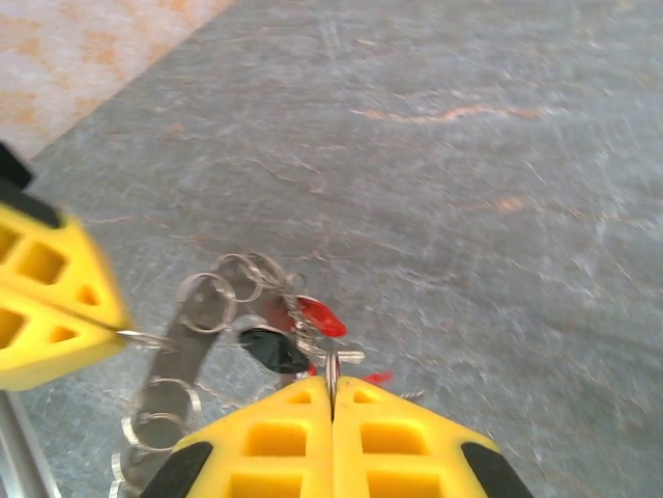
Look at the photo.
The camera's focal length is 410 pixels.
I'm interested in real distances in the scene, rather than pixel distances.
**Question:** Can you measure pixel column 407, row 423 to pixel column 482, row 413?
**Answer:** roughly 18.9 centimeters

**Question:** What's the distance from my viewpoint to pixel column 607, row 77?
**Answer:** roughly 34.3 centimeters

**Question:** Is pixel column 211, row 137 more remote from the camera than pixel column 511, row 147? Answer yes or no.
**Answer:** yes

